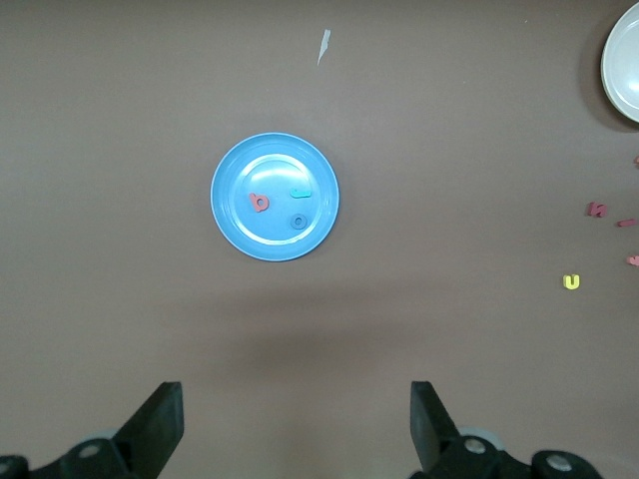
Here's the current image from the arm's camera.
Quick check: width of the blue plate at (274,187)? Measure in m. ~0.197 m
